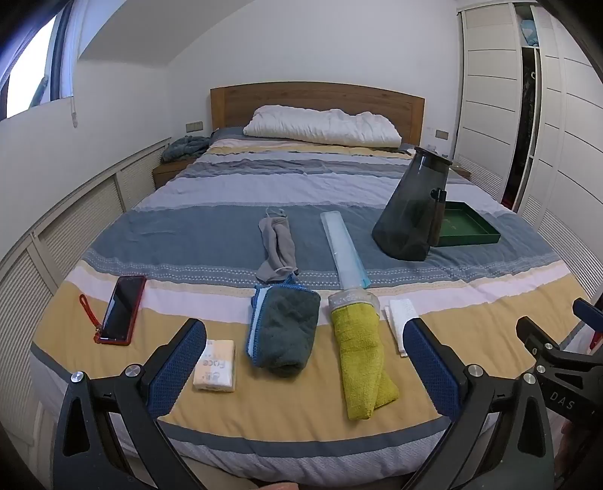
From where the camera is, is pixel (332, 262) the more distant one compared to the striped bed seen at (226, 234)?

No.

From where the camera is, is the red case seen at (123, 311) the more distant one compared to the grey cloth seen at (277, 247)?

No.

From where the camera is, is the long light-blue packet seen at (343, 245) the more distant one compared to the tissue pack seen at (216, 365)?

Yes.

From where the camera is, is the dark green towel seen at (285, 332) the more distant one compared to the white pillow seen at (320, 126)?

No.

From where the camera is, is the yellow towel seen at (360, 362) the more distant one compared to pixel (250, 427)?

Yes.

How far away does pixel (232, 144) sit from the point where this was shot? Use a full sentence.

Seen from the camera, pixel (232, 144) lies at a depth of 131.0 cm.

